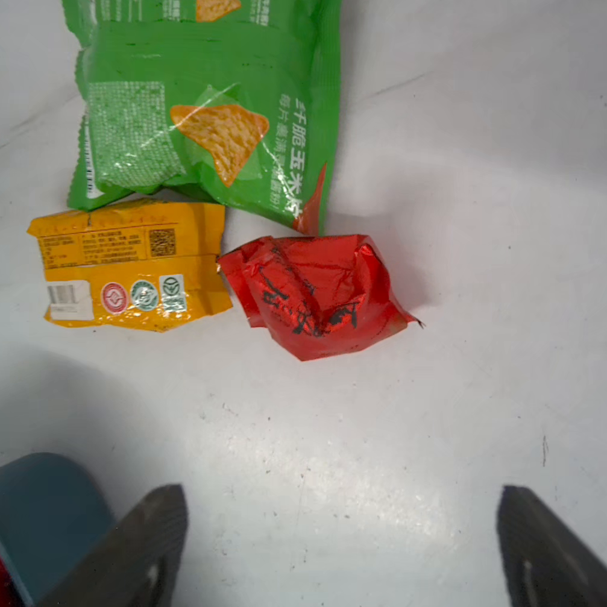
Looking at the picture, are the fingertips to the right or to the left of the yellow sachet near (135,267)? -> Right
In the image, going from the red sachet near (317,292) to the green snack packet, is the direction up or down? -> Up
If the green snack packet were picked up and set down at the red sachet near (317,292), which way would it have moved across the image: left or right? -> Right
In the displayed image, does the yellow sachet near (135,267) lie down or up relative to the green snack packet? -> Down
